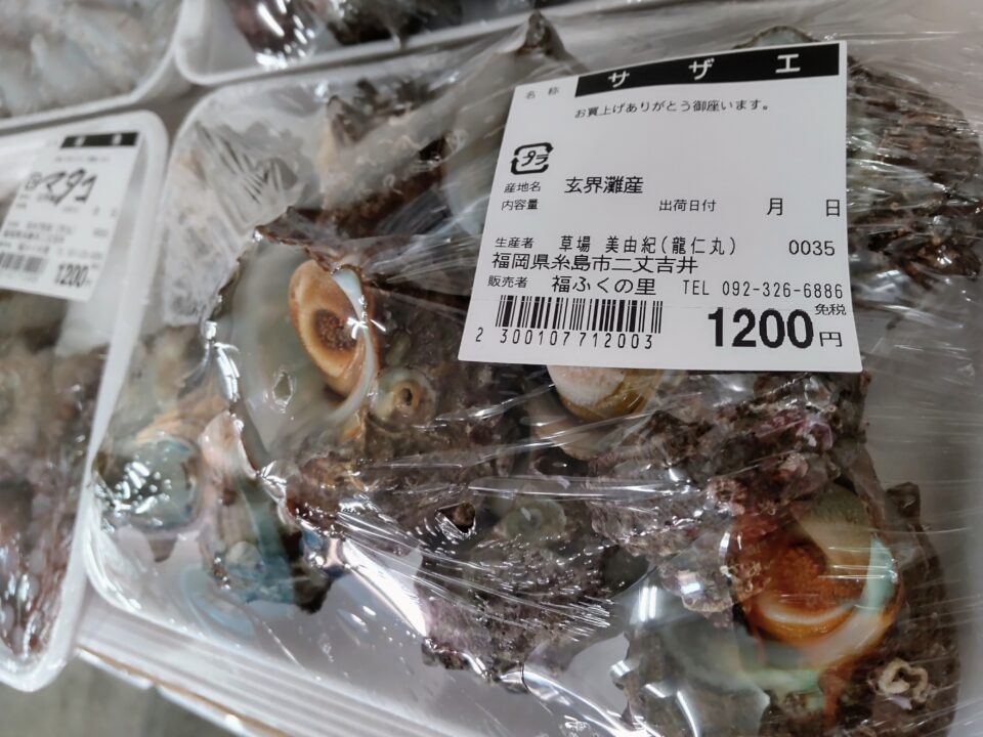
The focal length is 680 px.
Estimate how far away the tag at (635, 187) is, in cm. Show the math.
Endpoints: (483, 224), (848, 224)
Real span ≈ 5.7 cm
Span in the image = 848 − 483 = 365 px
Distance from the camera = focal length × real span ÷ span in the image = 680 × 5.7 ÷ 365 = 10.6 cm
